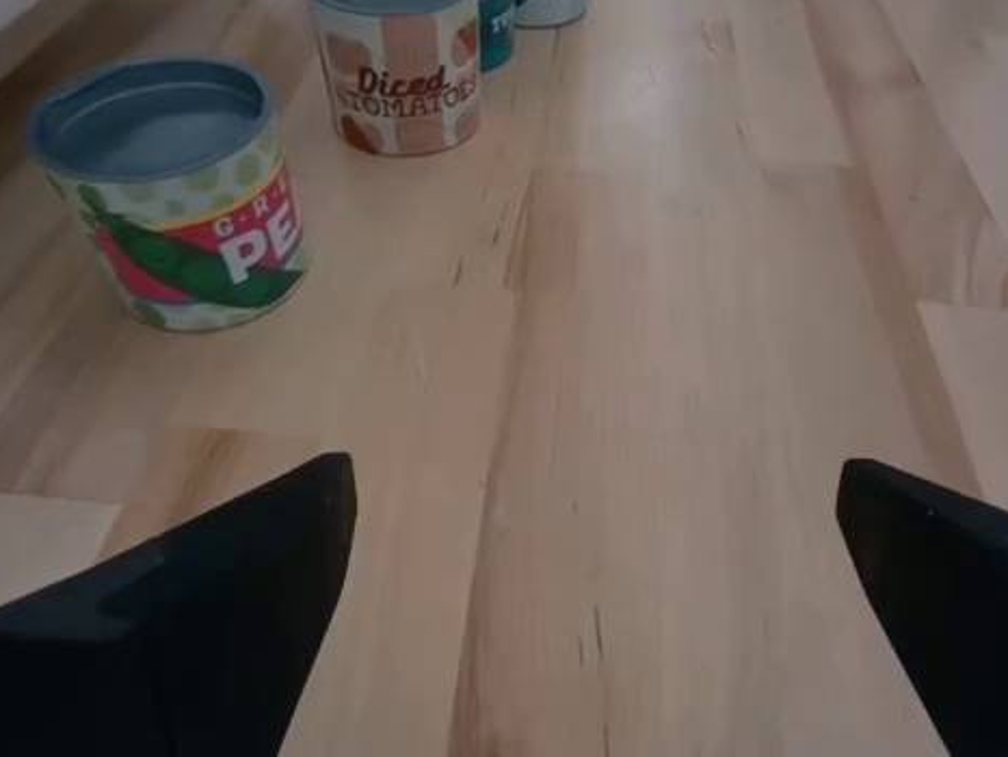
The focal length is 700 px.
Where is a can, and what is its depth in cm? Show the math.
Position in the image: (152, 137)
Opposite edges: (138, 62), (200, 329)
Span in the image = √((200 − 138)² + (329 − 62)²) = 274 px
Actual span ≈ 8.3 cm
Distance = focal length × actual span ÷ span in the image = 700 × 8.3 ÷ 274 = 21.2 cm
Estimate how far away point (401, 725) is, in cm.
15.4
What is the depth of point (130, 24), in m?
0.343
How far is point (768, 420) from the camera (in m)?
0.211
